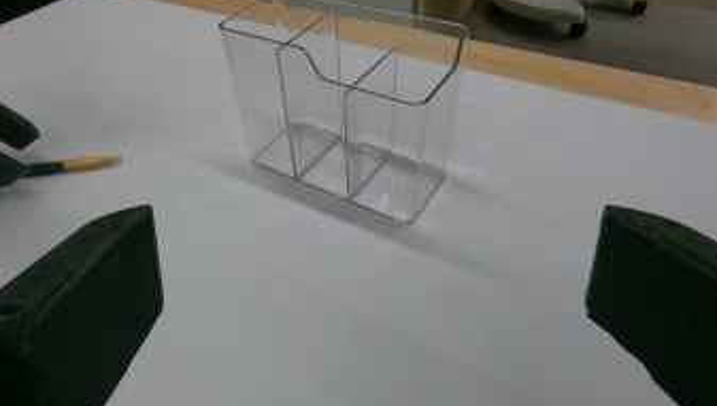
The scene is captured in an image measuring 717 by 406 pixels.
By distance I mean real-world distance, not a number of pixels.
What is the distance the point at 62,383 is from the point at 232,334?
17.4cm

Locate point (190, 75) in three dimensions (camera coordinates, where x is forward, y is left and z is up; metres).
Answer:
(0.415, 0.155, 0.118)

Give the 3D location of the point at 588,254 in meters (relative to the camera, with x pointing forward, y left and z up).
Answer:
(0.261, -0.125, -0.028)

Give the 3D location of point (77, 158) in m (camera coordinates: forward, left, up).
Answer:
(0.332, 0.210, 0.033)

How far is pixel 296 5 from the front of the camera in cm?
28.3

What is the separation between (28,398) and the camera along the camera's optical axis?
56 millimetres

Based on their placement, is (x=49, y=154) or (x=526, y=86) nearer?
(x=49, y=154)

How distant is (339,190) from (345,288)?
6.9 centimetres

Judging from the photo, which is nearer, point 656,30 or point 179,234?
point 179,234

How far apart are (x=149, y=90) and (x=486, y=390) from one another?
0.358 m

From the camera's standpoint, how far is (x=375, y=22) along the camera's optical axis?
26.6cm

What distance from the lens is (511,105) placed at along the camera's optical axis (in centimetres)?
36.8

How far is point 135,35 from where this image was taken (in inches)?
19.04

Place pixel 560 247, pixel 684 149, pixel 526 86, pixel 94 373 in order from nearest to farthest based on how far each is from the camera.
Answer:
pixel 94 373 → pixel 560 247 → pixel 684 149 → pixel 526 86

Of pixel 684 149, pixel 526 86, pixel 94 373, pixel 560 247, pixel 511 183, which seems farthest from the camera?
pixel 526 86

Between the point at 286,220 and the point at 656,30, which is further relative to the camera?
the point at 656,30

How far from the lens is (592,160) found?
31.9 centimetres

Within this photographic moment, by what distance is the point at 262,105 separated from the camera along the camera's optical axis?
27.5 cm

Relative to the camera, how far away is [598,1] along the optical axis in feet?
6.344

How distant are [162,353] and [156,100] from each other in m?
0.244

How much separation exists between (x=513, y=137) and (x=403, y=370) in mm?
197

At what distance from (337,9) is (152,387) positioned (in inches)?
8.91

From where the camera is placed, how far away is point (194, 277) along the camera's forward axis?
25.3cm
